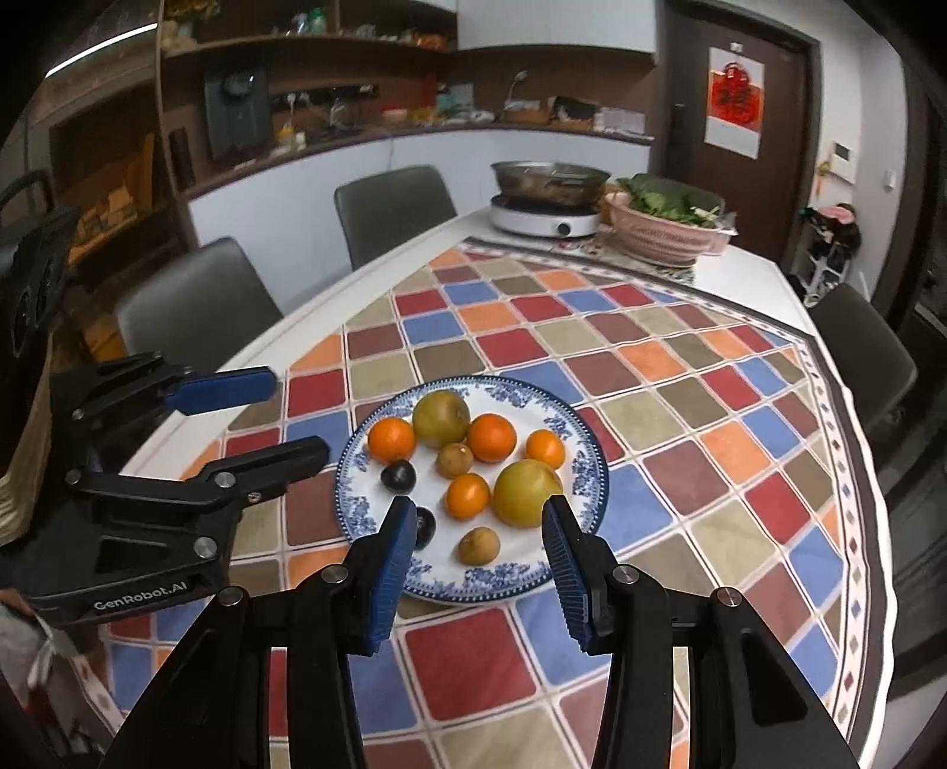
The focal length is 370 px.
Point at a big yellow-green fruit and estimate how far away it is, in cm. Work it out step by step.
Pixel: (524, 484)
Endpoints: (504, 522), (544, 463)
Size in the image = √((544 - 504)² + (522 - 463)²) = 71 px
Actual size ≈ 5.0 cm
Depth = focal length × actual size / size in the image = 370 × 5.0 / 71 = 26.1 cm
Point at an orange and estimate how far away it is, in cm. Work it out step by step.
Pixel: (491, 436)
Endpoints: (471, 450), (512, 425)
Size in the image = √((512 - 471)² + (450 - 425)²) = 48 px
Actual size ≈ 3.7 cm
Depth = focal length × actual size / size in the image = 370 × 3.7 / 48 = 28.5 cm
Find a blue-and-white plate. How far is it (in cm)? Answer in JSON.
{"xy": [521, 567], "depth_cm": 22.7}
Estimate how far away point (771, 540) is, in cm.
22.6
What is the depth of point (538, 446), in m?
0.282
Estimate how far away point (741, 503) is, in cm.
25.7
